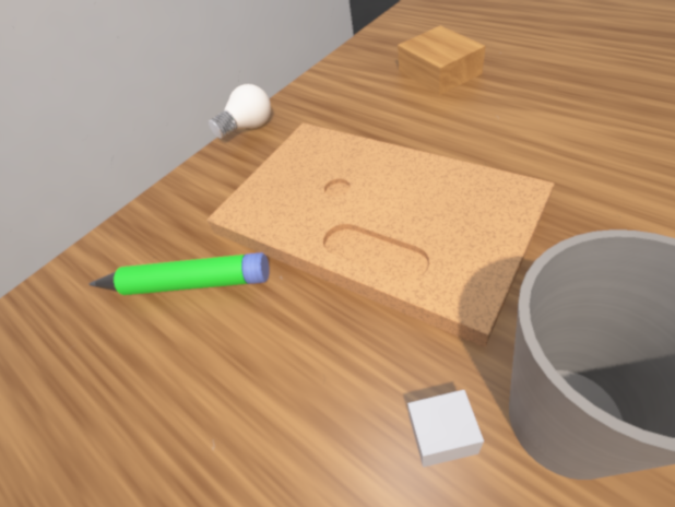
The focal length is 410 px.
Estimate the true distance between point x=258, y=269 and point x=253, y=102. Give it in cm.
approximately 17 cm
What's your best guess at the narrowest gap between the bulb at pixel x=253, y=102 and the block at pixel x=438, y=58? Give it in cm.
approximately 12 cm
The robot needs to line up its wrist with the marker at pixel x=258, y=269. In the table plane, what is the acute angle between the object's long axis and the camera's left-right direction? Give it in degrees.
approximately 0 deg
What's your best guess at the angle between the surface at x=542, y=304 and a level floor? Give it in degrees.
approximately 83 deg
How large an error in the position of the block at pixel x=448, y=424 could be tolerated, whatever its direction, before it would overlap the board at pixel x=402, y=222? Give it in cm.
approximately 3 cm
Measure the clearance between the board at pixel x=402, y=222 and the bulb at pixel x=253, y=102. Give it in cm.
approximately 4 cm
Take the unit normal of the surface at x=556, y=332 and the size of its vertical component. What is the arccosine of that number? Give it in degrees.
approximately 83 deg
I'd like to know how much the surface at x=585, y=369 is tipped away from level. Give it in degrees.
approximately 82 deg
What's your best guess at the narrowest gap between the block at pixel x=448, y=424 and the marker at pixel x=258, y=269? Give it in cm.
approximately 11 cm
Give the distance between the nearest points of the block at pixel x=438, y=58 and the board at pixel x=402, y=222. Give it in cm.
approximately 9 cm
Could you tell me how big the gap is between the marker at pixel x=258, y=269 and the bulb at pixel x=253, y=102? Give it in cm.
approximately 13 cm
